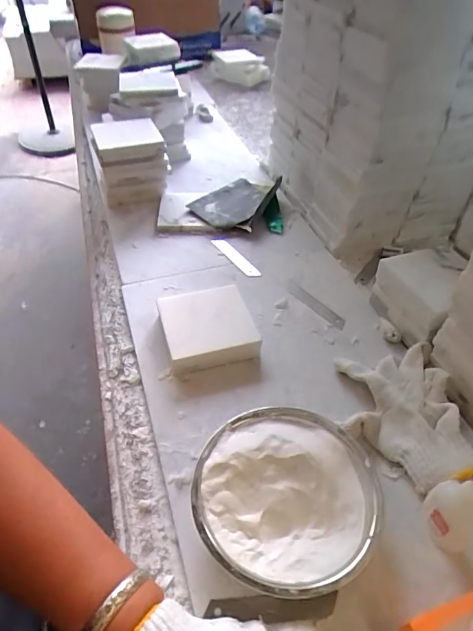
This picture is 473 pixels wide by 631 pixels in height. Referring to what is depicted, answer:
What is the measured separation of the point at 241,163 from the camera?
2.789 feet

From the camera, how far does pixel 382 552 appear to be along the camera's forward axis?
364 millimetres

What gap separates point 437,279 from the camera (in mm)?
492

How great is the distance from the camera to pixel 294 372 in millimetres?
499

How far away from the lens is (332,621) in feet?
1.075

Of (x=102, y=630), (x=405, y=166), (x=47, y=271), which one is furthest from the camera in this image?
(x=47, y=271)

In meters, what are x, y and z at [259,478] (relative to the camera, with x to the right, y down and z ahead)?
(0.019, 0.137, 0.373)

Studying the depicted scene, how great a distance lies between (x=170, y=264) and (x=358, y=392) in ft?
1.012

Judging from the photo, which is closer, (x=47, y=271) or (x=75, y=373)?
(x=75, y=373)

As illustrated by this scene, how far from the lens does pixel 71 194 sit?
6.816 ft

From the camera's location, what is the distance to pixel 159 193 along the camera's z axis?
2.413 feet

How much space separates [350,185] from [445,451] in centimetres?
36.0

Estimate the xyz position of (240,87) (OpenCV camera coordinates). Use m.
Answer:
(0.009, -0.571, 1.111)

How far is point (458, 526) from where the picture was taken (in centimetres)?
34.4

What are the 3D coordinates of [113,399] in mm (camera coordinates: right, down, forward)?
(-134, 91, 481)

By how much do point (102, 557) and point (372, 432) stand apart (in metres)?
0.263

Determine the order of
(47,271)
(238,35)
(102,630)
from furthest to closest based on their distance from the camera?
(47,271) > (238,35) > (102,630)

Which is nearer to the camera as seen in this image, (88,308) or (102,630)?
(102,630)

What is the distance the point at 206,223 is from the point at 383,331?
31.3cm

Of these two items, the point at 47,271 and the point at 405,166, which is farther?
the point at 47,271

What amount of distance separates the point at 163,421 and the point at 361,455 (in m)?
0.195

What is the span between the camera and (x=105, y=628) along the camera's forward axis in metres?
0.274

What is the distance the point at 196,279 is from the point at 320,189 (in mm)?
238
